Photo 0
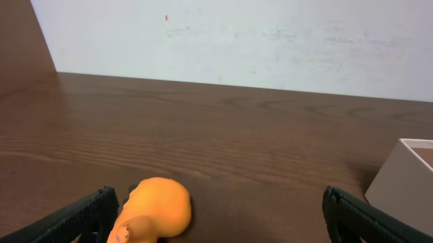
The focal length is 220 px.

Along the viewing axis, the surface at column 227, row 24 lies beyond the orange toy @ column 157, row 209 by three hundred eleven millimetres.
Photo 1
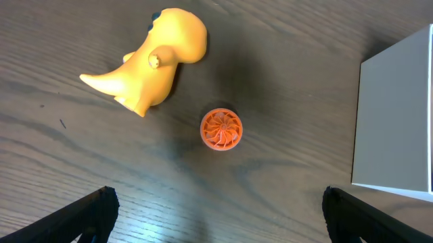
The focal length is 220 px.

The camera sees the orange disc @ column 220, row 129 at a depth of two hundred sixty millimetres.
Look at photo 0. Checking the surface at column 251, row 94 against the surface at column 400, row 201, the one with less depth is the surface at column 400, row 201.
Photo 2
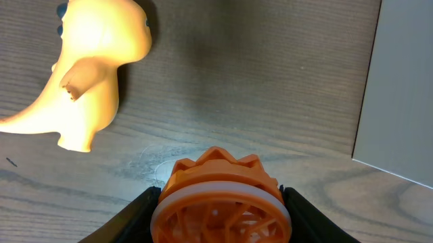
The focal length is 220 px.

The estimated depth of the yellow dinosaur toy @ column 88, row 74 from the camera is one hundred sixty-one millimetres.
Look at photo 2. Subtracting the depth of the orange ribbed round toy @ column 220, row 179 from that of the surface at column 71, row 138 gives one hundred seven millimetres.
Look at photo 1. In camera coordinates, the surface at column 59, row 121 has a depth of two hundred sixty-four millimetres.
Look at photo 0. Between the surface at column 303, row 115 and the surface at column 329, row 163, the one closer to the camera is the surface at column 329, row 163.
